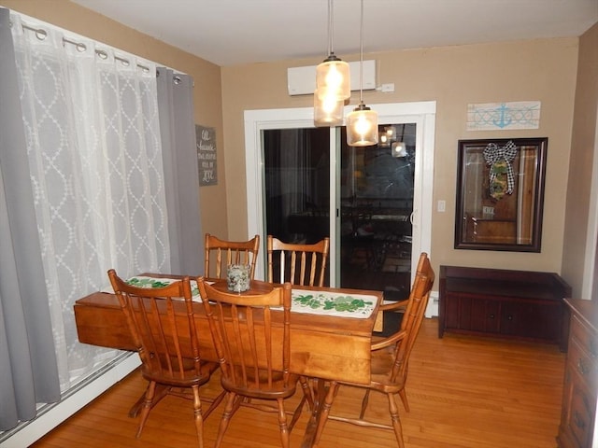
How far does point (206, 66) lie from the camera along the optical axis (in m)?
3.73

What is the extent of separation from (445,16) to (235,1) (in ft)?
4.68

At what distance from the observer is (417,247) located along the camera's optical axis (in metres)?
3.75

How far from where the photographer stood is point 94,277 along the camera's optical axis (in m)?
2.47

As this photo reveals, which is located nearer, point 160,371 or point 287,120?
point 160,371

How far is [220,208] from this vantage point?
402 centimetres

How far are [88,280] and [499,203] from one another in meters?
3.30

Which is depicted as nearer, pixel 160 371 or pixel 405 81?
pixel 160 371

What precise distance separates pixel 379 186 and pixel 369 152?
342mm

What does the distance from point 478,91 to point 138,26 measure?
2773mm

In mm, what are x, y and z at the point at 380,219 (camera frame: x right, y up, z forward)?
(823, 42, 3949)

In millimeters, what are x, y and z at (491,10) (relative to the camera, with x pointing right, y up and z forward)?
(1284, 1420, 2611)

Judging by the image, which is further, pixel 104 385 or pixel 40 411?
pixel 104 385

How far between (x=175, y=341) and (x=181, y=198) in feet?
5.15

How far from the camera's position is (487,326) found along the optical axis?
319 centimetres

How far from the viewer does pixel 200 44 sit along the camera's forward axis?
10.6 feet

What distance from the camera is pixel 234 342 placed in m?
1.89

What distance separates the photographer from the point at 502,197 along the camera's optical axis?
11.4 ft

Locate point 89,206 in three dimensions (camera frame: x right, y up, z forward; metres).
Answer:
(-1.28, 0.11, 2.40)

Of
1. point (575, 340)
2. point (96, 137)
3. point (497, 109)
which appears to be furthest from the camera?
point (497, 109)

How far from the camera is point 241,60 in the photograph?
12.4 ft

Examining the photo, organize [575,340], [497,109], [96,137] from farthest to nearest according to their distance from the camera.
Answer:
[497,109] → [96,137] → [575,340]

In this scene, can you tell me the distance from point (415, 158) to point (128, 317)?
9.21 feet
